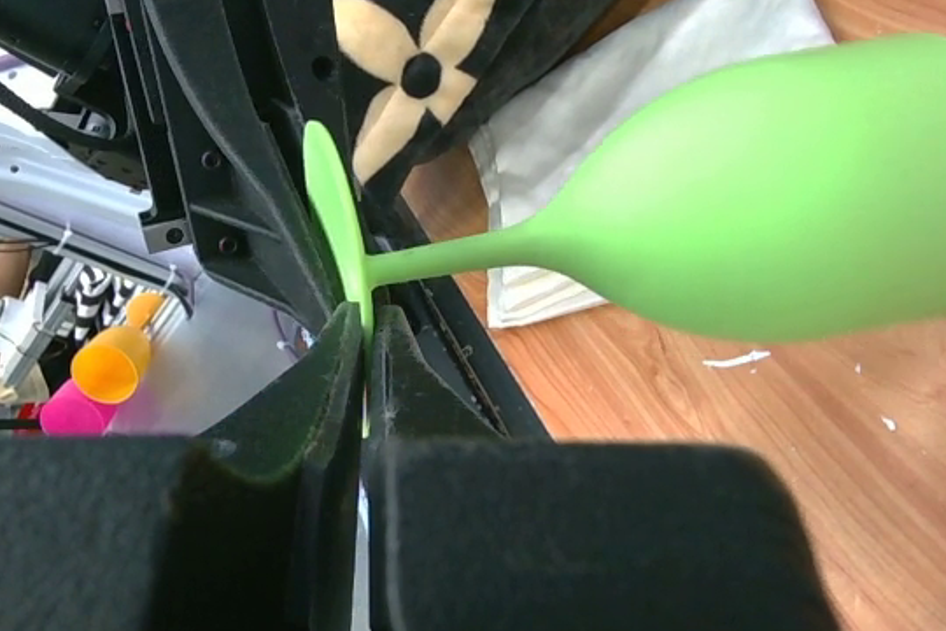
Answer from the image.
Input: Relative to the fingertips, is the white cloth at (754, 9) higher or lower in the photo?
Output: Higher
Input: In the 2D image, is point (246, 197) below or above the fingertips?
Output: Above
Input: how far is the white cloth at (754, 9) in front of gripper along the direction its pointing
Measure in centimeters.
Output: Around 28 cm
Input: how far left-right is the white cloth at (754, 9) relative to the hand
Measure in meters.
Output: 0.22 m to the right
